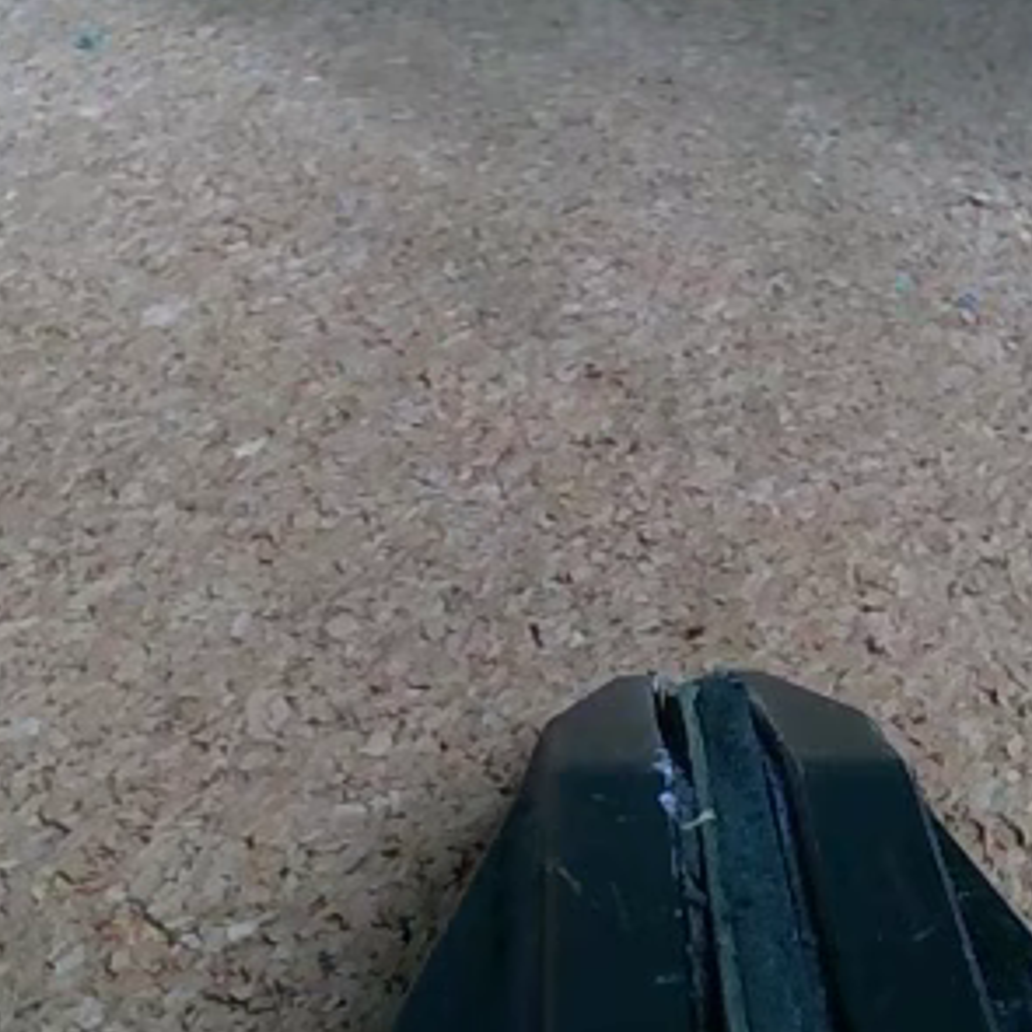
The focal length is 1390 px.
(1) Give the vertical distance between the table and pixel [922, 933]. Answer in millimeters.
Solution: 29
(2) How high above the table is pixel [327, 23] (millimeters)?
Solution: 0
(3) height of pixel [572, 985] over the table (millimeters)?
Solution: 30
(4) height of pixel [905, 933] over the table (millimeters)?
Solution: 29
